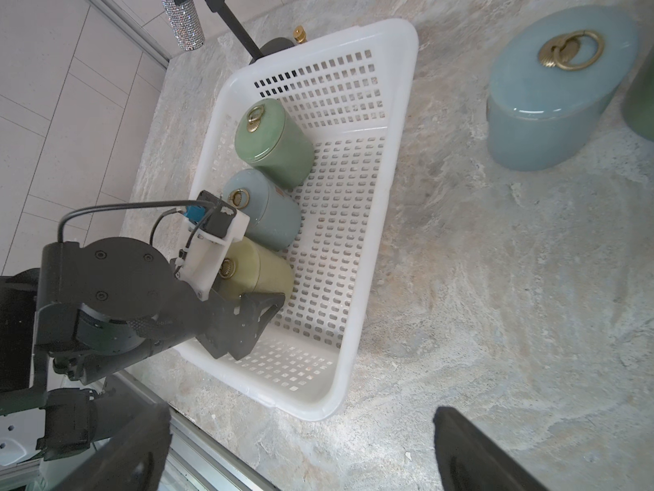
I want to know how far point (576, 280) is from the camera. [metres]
Close to 0.26 metres.
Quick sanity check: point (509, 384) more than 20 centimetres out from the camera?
Yes.
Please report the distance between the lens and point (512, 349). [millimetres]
I'd estimate 264 millimetres.
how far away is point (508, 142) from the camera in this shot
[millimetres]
Looks like 266 millimetres.
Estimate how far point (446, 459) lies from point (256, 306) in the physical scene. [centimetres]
About 22 centimetres, straight-line.
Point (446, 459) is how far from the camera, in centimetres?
It's 9 centimetres away.
